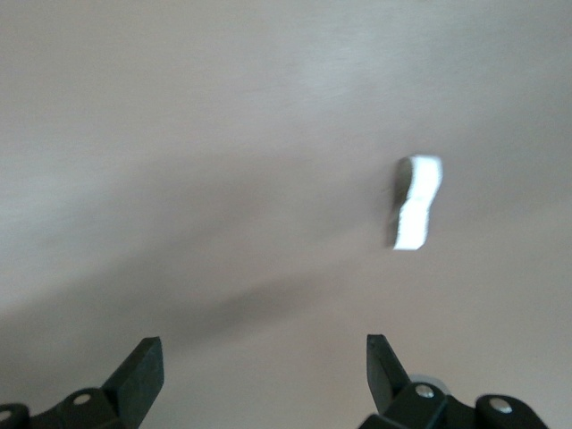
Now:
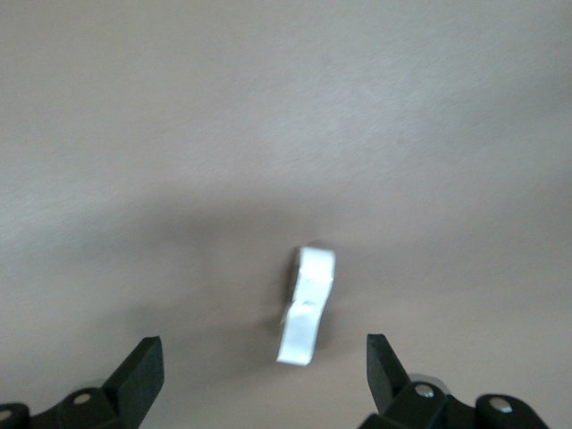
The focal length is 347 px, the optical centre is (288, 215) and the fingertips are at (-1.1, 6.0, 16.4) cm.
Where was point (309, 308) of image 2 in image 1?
[420, 203]
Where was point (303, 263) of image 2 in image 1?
[415, 166]
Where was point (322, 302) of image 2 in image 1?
[432, 195]
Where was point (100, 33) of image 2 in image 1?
out of view
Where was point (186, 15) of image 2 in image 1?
out of view
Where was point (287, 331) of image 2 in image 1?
[400, 224]
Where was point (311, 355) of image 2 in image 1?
[424, 240]
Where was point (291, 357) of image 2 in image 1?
[405, 245]
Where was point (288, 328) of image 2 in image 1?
[401, 222]
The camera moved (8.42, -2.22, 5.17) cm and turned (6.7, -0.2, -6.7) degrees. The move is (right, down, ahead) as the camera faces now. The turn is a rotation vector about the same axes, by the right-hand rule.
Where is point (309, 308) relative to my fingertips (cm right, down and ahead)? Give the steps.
In image 1: (420, 203)
Lens distortion: small
Without the rotation = (420, 203) rotated by (-6.7, 0.2, 6.7) degrees = (420, 259)
Parallax in x = 420 − 309 = 111 px
Pixels from centre = 420 − 288 = 132 px
Depth = (focal length × move right − pixels from centre × move ahead) ÷ parallax = (347 × 8.42 − 132 × 5.17) ÷ 111 = (2921.74 − 682.44) ÷ 111 = 2239.3 ÷ 111 = 20.2 cm
Right of the camera = (x − centre x) × depth ÷ focal length = (309 − 288) × 20.2 ÷ 347 = 1.2 cm
Down from the camera = (y − centre y) × depth ÷ focal length = (308 − 215) × 20.2 ÷ 347 = 5.4 cm
From the fingertips = (right, down, depth) − fingertips = (1.2, 5.4, 20.2) − (-1.1, 6.0, 16.4) = (2.3, -0.6, 3.8) cm
If I closed now, would that point be between the fingertips? no
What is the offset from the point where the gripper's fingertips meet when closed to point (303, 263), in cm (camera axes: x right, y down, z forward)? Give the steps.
In image 1: (415, 166)
Lens distortion: small
Without the rotation = (415, 166) rotated by (-6.7, 0.2, 6.7) degrees = (418, 222)
Parallax in x = 418 − 303 = 115 px
Pixels from centre = 418 − 288 = 130 px
Depth = (focal length × move right − pixels from centre × move ahead) ÷ parallax = (347 × 8.42 − 130 × 5.17) ÷ 115 = (2921.74 − 672.1) ÷ 115 = 2249.64 ÷ 115 = 19.6 cm
Right of the camera = (x − centre x) × depth ÷ focal length = (303 − 288) × 19.6 ÷ 347 = 0.8 cm
Down from the camera = (y − centre y) × depth ÷ focal length = (263 − 215) × 19.6 ÷ 347 = 2.7 cm
From the fingertips = (right, down, depth) − fingertips = (0.8, 2.7, 19.6) − (-1.1, 6.0, 16.4) = (1.9, -3.3, 3.2) cm
If I closed now, would that point be between the fingertips? no
